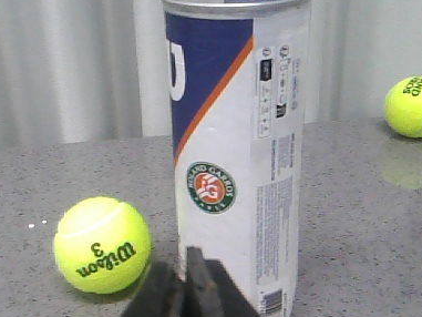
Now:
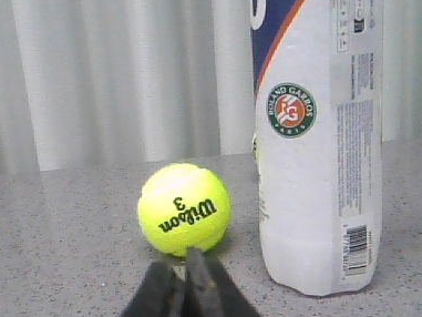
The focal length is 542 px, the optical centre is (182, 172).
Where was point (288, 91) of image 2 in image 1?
[208, 170]
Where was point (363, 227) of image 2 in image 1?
[279, 291]
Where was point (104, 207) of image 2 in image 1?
[19, 215]
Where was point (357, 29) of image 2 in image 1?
[279, 114]
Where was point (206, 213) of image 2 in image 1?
[125, 257]
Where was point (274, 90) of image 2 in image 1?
[193, 166]
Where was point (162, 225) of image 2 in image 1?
[79, 270]
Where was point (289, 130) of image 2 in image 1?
[209, 206]
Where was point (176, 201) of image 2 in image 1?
[94, 247]
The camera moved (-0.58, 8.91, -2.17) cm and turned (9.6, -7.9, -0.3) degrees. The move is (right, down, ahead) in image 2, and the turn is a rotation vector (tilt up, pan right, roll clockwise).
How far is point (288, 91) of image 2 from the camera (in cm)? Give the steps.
Same point in image 1: (208, 170)
Lens distortion: small
Corrected for the turn = (208, 170) rotated by (-9.6, 7.9, 0.3) degrees = (285, 263)
Parallax in y = 263 - 91 = 172 px
Pixels from centre = 263 - 172 = 91 px
Depth = (focal length × move down - pixels from centre × move ahead) / parallax = (542 × 8.91 - 91 × (-2.17)) / 172 = (4829.22 - (-197.47)) / 172 = 5026.69 / 172 = 29.2 cm
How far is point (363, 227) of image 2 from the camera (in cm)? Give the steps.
Same point in image 1: (279, 291)
Lens distortion: small
Corrected for the turn = (279, 291) rotated by (-9.6, 7.9, 0.3) degrees = (365, 398)
Parallax in y = 398 - 227 = 171 px
Pixels from centre = 398 - 172 = 226 px
Depth = (focal length × move down - pixels from centre × move ahead) / parallax = (542 × 8.91 - 226 × (-2.17)) / 171 = (4829.22 - (-490.42)) / 171 = 5319.64 / 171 = 31.1 cm
